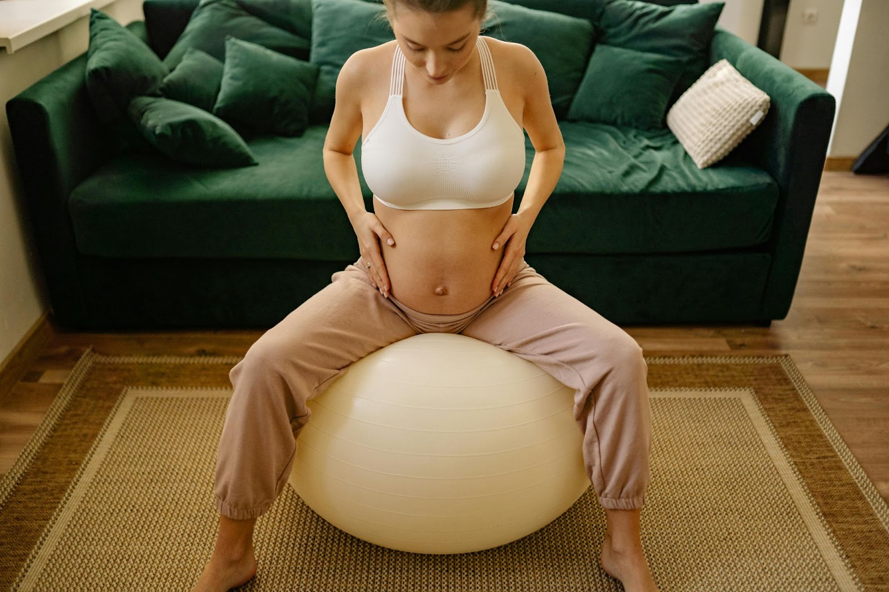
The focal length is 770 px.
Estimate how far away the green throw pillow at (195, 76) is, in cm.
265.8
